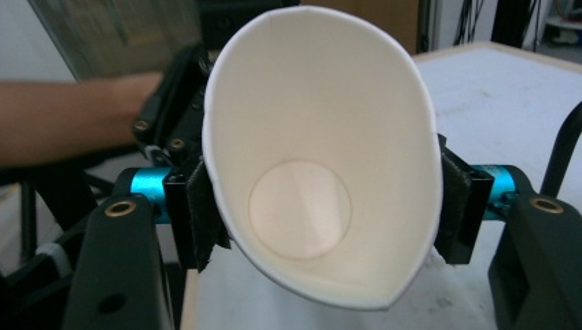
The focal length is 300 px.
Check whether the distance from the camera to the spot at (207, 220) is below 5.3 cm. -> No
Can you tell how far the spot at (494, 183) is from the camera? -> Roughly 8 cm
Give the depth of the spot at (33, 123) relative to the camera. -> Roughly 29 cm
Estimate depth: the spot at (185, 139). -> Roughly 14 cm
